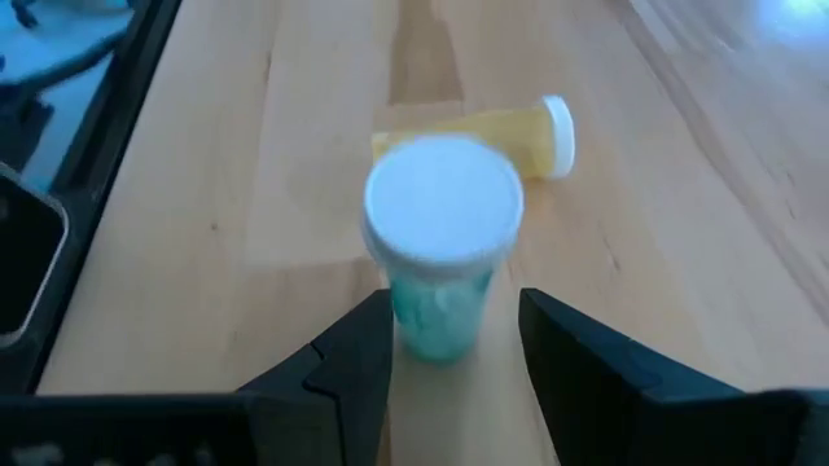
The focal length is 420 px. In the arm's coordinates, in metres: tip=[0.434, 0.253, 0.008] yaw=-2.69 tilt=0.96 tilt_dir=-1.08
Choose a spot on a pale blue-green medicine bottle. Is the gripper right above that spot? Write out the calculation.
Pale blue-green medicine bottle: pixel (444, 192)
Spot straight below the gripper: (463, 304)
Gap right in the picture ≈ -0.004 m
Gap up in the picture ≈ -0.003 m
Picture right, in the arm's axes = (cos(yaw), sin(yaw)) = (cos(-2.69), sin(-2.69)) = (-0.900, -0.436)
Picture up, in the arm's axes = (-sin(yaw), cos(yaw)) = (0.436, -0.900)
Move = gap right × picture right + gap up × picture up = -0.004 × (-0.900, -0.436) + (-0.003) × (0.436, -0.900) = (0.002, 0.004) m
Goal = tip + move = (0.434, 0.253) + (0.002, 0.004) = (0.436, 0.257) m
Length of the move = √(0.002² + 0.004²) = 0.004 m
Lined up (within 0.02 m)? 0.004 < 0.02, so yes
